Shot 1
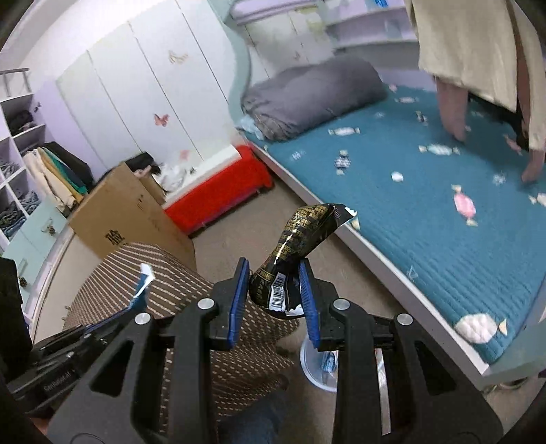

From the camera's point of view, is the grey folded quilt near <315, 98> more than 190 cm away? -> No.
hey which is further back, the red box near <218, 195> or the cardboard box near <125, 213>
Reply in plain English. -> In this photo, of the red box near <218, 195> and the cardboard box near <125, 213>, the more distant one is the red box.
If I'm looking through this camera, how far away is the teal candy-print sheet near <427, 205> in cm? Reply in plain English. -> The distance from the camera to the teal candy-print sheet near <427, 205> comes out to 48.8 cm.
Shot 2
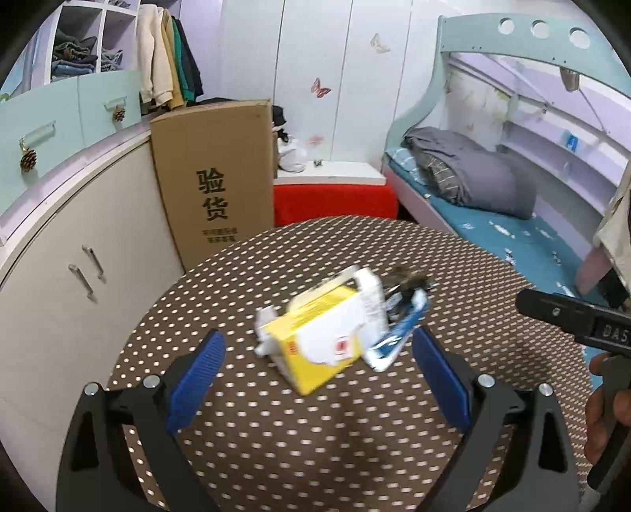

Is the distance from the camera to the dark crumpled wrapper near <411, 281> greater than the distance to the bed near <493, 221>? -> No.
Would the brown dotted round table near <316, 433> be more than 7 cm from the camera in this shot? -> Yes.
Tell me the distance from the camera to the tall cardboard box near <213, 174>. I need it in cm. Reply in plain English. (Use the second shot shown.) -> In camera coordinates, the tall cardboard box near <213, 174> has a depth of 79.5 cm.
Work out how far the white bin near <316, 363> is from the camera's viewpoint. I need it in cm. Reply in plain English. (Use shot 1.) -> The white bin near <316, 363> has a depth from the camera of 60.5 cm.
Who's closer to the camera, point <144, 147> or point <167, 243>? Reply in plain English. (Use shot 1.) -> From the camera's viewpoint, the closer of point <144, 147> and point <167, 243> is point <167, 243>.
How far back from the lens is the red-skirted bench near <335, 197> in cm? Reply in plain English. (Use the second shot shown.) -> The camera sees the red-skirted bench near <335, 197> at a depth of 135.0 cm.
